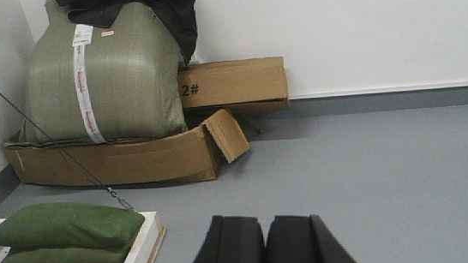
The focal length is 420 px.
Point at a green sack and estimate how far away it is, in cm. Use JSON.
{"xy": [55, 224], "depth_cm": 132.9}
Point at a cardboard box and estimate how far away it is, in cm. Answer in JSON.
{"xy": [242, 86], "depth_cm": 188.1}
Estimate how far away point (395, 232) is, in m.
1.408
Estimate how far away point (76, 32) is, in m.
1.710
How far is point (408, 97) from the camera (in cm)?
214.9
